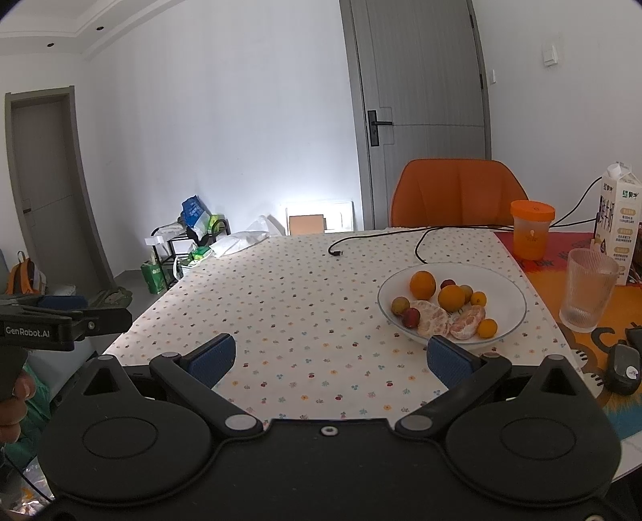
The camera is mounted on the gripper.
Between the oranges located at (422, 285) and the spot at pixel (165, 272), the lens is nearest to the oranges located at (422, 285).
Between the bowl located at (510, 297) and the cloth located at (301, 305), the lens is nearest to the bowl.
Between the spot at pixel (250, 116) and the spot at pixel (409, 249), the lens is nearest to the spot at pixel (409, 249).
